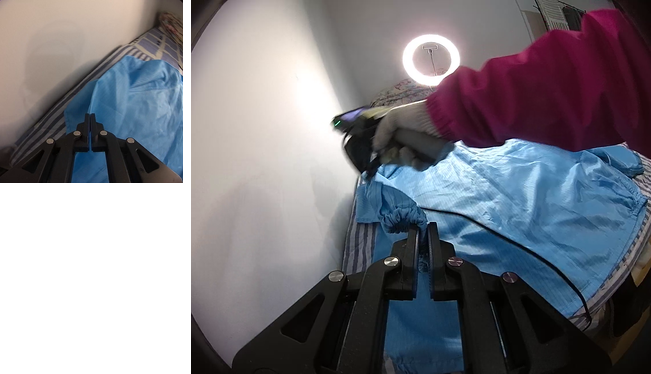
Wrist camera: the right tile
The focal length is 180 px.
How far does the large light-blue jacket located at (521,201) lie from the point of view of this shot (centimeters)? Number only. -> 29.7
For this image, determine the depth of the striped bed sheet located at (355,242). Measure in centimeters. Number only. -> 35.6
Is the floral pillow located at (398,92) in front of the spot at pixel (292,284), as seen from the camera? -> no
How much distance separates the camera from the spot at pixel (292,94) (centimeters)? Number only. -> 34.2
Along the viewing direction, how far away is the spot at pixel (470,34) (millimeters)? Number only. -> 1270
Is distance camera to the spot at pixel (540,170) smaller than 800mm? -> yes
